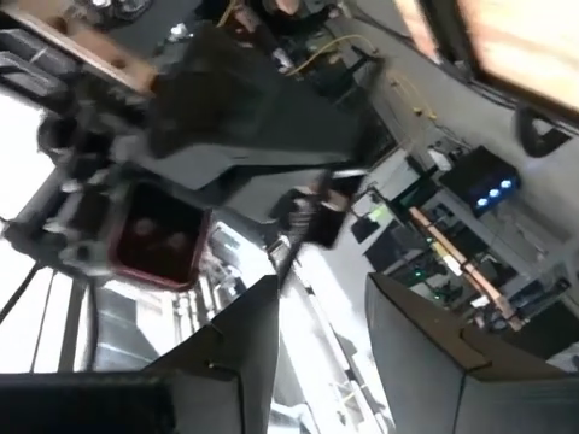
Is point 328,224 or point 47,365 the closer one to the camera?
point 328,224

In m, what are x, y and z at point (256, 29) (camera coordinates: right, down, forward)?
(-0.302, -1.712, 3.571)

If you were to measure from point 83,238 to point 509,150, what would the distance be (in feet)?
11.711

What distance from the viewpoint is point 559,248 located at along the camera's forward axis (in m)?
3.102

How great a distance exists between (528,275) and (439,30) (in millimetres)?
3152

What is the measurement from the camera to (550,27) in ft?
1.343

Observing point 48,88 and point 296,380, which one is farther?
point 296,380

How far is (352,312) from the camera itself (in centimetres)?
459.3

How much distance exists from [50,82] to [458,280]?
155.98 inches

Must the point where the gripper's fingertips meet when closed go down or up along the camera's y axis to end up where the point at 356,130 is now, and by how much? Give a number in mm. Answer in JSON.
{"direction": "up", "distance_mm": 45}

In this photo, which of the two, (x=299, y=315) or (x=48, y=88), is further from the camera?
(x=299, y=315)

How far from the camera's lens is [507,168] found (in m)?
3.420

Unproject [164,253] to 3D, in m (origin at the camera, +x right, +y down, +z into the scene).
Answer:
(-0.056, 0.017, 0.175)

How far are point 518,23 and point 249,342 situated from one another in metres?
0.530

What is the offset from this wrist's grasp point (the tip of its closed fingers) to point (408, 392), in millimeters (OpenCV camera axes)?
(13, 15, -32)

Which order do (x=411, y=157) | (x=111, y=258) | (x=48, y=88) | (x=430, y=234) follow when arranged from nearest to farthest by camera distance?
1. (x=48, y=88)
2. (x=111, y=258)
3. (x=430, y=234)
4. (x=411, y=157)

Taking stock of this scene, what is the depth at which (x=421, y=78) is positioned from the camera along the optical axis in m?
3.667

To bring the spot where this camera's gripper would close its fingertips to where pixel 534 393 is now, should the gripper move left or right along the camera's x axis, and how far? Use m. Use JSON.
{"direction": "right", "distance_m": 0.017}

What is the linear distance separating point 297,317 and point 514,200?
262.7 centimetres

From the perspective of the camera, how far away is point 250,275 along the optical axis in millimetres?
4799

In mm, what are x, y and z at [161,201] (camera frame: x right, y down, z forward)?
(-58, -7, 176)

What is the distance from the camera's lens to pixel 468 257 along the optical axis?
347.1cm

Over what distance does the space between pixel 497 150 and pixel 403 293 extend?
12.426 feet

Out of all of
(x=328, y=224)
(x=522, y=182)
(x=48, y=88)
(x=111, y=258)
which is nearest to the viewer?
(x=48, y=88)

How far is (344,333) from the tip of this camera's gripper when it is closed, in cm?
466.9

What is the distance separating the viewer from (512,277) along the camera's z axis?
10.653 feet

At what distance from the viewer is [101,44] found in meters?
0.137
